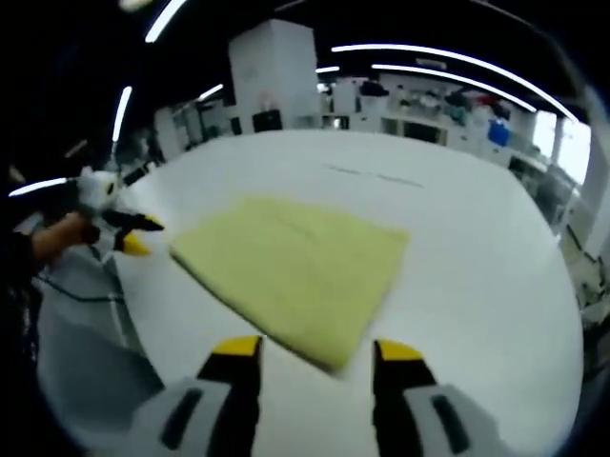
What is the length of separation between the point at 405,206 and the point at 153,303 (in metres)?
0.454

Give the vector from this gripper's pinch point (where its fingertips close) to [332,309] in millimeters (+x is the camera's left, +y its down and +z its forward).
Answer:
(-9, 11, 70)

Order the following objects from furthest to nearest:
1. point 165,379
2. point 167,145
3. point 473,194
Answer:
point 167,145
point 473,194
point 165,379

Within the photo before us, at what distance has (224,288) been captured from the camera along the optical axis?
23.7 centimetres

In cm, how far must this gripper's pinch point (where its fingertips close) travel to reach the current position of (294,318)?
7.8

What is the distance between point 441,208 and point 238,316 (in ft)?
1.208

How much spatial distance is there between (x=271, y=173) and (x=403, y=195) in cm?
34.7

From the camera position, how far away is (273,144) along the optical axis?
812mm

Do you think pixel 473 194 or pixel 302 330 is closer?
pixel 302 330

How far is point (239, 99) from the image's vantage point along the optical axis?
2.329m

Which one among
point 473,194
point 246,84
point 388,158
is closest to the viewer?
point 473,194

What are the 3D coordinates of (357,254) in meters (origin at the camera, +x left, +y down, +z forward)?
(-0.058, 0.013, 0.252)

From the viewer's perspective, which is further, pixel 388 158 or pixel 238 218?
pixel 388 158

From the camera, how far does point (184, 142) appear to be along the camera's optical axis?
3910 millimetres

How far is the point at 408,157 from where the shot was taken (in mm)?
519

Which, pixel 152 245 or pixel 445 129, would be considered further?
pixel 445 129

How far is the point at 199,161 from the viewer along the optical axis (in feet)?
2.827

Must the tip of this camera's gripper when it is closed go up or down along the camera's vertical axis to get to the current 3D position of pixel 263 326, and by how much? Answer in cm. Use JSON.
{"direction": "down", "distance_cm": 3.0}

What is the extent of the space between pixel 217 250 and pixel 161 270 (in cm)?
12.5

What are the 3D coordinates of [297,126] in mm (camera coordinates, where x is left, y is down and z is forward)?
(216, -1733, 2556)

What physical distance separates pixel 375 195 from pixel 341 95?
233.7 cm

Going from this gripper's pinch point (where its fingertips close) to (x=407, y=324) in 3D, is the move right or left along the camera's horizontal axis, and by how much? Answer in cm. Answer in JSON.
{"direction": "right", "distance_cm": 8.5}

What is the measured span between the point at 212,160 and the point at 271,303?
86.0 cm

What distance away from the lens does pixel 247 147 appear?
864 millimetres

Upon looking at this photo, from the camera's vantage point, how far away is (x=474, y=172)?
1.404 feet

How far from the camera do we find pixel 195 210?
42.5 centimetres

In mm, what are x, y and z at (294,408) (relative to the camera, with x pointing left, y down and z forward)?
(15, 143, 131)
